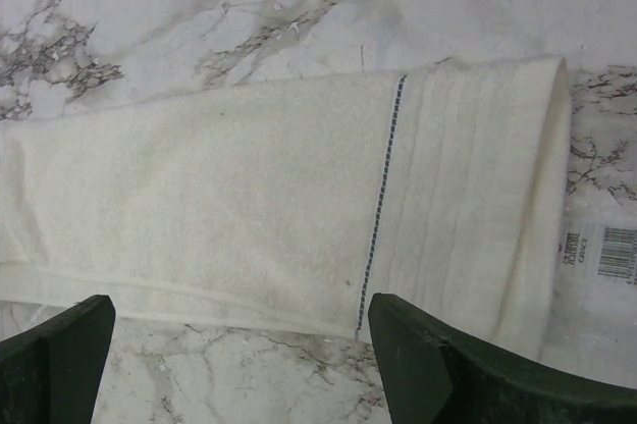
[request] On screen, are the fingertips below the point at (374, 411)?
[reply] no
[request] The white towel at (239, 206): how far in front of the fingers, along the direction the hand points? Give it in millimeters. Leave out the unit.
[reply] 133
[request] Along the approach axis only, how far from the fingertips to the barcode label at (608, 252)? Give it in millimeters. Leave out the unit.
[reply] 44
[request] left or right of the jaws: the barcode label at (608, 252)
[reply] right
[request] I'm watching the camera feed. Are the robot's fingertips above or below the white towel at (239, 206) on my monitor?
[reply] below
